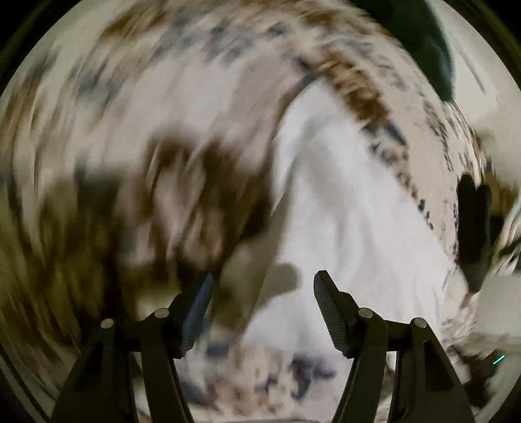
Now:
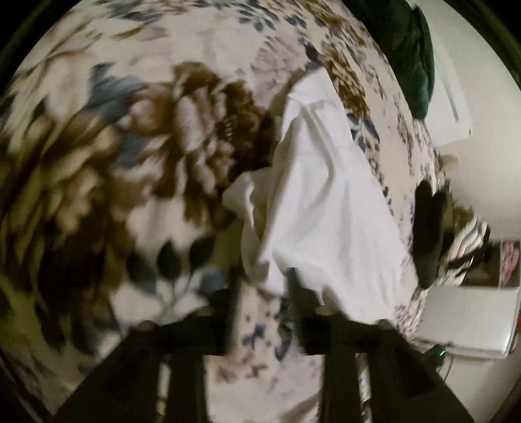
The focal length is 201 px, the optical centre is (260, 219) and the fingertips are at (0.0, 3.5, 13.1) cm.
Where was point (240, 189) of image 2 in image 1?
[235, 268]
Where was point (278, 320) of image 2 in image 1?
[292, 368]
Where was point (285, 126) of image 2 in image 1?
[278, 180]
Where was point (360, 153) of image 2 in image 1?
[383, 173]
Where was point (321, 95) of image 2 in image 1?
[322, 120]
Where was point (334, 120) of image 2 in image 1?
[342, 148]
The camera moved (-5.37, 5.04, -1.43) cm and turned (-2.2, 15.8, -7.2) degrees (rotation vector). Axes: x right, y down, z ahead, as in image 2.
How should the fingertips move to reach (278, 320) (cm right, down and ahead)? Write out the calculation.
Match in image 1: (292, 368)
Lens distortion: noticeable, but triangulation still works here
With the camera's turn undone = (292, 368) rotated by (2.2, -15.8, 7.2) degrees = (218, 357)
Parallax in x = 218 - 278 = -60 px
Pixels from centre = 218 - 260 = -42 px
Depth = (focal length · move right - pixels from centre · move ahead) / parallax = (201 · (-5.37) - (-42) · (-1.43)) / (-60) = (-1079.37 - 60.06) / (-60) = -1139.43 / (-60) = 19.0 cm
Right of the camera ≈ 1.8 cm
Down from the camera ≈ 10.5 cm
Offset = (right, down, depth) - fingertips = (1.8, 10.5, 19.0) - (0.0, 3.5, 13.1) = (1.8, 7.0, 5.9) cm
Between the fingers? no
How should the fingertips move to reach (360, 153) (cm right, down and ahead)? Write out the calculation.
Match in image 1: (383, 173)
Lens distortion: noticeable, but triangulation still works here
With the camera's turn undone = (383, 173) rotated by (2.2, -15.8, 7.2) degrees = (322, 182)
Parallax in x = 322 - 360 = -38 px
Pixels from centre = 322 - 260 = 62 px
Depth = (focal length · move right - pixels from centre · move ahead) / parallax = (201 · (-5.37) - 62 · (-1.43)) / (-38) = (-1079.37 - (-88.66)) / (-38) = -990.71 / (-38) = 26.1 cm
Right of the camera ≈ 14.9 cm
Down from the camera ≈ -9.9 cm
Offset = (right, down, depth) - fingertips = (14.9, -9.9, 26.1) - (0.0, 3.5, 13.1) = (14.9, -13.4, 13.0) cm
Between the fingers? no
